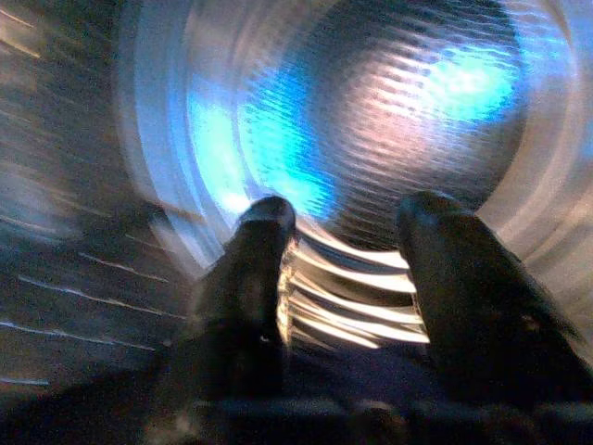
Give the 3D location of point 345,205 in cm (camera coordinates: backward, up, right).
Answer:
(-47.6, 1.6, 6.1)

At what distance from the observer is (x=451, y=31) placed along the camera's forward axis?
37.4 cm

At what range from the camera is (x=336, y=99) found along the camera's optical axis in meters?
0.439

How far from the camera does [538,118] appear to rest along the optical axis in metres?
0.379

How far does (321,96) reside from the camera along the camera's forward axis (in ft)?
1.455

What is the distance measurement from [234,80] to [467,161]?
0.951ft

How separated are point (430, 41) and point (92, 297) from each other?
41.3 cm

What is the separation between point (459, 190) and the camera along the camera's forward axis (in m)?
0.424

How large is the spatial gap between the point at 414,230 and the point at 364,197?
0.385 meters

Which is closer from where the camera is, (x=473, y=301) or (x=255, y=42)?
(x=473, y=301)

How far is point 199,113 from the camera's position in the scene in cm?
46.7

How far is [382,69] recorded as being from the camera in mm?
411

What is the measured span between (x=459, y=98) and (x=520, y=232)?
164 mm

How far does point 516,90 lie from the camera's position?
0.378m

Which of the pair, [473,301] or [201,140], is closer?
[473,301]

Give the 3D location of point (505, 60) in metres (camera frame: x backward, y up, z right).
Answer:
(-0.370, 0.157, 0.208)

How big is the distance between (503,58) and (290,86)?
0.747ft

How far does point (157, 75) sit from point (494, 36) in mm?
359

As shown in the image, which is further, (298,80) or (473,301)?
(298,80)

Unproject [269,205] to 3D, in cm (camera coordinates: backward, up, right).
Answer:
(-9.7, 0.3, -0.7)

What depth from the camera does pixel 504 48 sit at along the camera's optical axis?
0.367 m
